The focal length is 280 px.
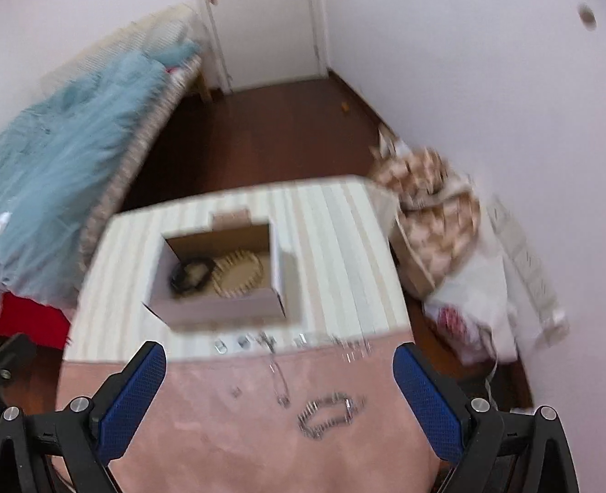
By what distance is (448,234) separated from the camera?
72.5cm

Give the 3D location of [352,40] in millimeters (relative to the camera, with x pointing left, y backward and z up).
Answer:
(-343, -1427, 1315)

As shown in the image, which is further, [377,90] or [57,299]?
[377,90]

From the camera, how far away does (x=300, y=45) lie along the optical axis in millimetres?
1919

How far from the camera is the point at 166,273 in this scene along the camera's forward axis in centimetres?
38.4

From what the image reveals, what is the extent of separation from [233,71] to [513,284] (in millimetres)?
2397

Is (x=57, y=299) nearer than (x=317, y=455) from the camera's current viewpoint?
No

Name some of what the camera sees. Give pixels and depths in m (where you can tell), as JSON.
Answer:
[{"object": "thin chain", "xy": [279, 377]}, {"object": "box", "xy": [217, 306], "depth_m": 0.337}, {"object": "silver chain bracelet", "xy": [329, 413]}]

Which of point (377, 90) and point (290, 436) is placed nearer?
point (290, 436)

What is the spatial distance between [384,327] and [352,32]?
5.869ft

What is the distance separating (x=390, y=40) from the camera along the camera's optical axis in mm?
1001

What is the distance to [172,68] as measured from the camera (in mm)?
1367

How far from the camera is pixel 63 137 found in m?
0.666

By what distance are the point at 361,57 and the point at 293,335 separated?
1.697 meters

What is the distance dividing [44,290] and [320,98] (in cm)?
198.1

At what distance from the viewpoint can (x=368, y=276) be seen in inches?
15.93

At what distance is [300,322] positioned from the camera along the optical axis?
1.207 feet

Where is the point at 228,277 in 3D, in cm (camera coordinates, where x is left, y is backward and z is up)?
(11.3, -41.9, -4.7)
